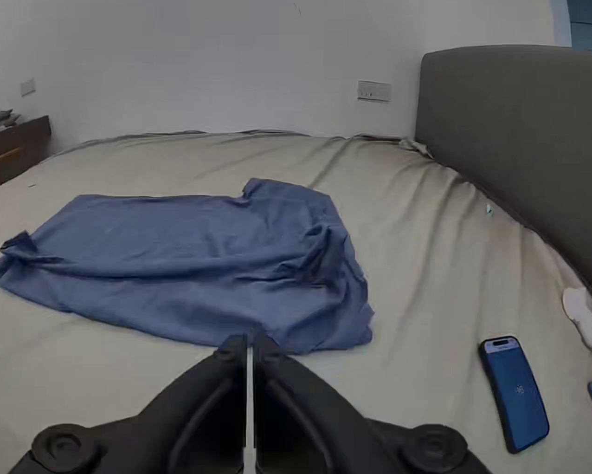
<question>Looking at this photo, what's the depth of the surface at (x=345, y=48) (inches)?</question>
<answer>42.3 inches</answer>
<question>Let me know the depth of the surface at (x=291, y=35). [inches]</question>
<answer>40.8 inches</answer>
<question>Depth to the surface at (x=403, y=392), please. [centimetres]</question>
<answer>22.6 centimetres</answer>
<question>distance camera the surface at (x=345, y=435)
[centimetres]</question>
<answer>5.4 centimetres</answer>
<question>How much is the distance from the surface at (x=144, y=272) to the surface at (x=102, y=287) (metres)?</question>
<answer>0.068 metres</answer>
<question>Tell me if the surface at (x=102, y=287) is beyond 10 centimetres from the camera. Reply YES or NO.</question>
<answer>YES</answer>
